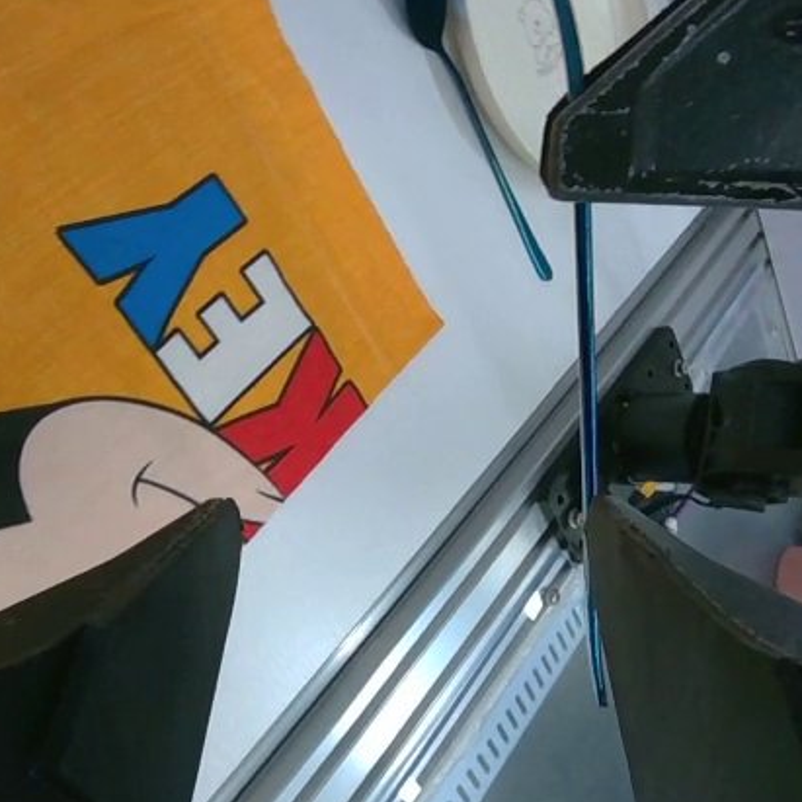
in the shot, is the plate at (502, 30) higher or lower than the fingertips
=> Higher.
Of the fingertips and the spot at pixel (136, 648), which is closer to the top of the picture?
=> The fingertips.
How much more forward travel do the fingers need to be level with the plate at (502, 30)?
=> 0.392m.
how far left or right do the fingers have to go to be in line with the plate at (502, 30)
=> 0.053m right.
